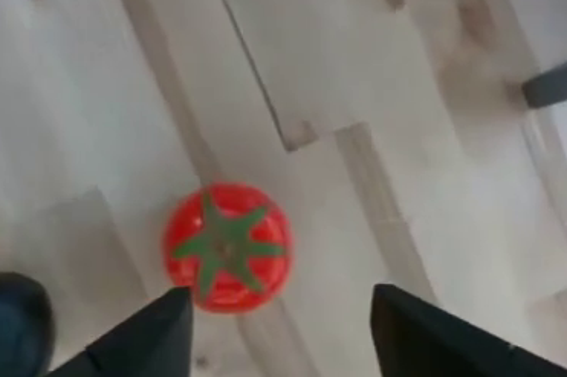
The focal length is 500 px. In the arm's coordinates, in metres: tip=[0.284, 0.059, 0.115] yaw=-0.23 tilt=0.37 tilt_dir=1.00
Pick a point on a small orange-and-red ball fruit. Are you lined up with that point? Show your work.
Small orange-and-red ball fruit: pixel (226, 244)
Spot straight below the gripper: (248, 273)
Offset right in the image: about -0.008 m
Offset up in the image: about 0.011 m
Image right, in the arm's axes = (cos(yaw), sin(yaw)) = (cos(-0.23), sin(-0.23)) = (0.974, -0.228)
Image up, in the arm's axes = (-sin(yaw), cos(yaw)) = (0.228, 0.974)
Move = offset right * image right + offset up * image up = -0.008 * (0.974, -0.228) + 0.011 * (0.228, 0.974) = (-0.005, 0.013) m
New position = tip + move = (0.284, 0.059) + (-0.005, 0.013) = (0.279, 0.072) m
Length of the move = sqrt((-0.005)^2 + 0.013^2) = 0.014 m
Lined up (within 0.02 m)? 0.014 < 0.02, so yes
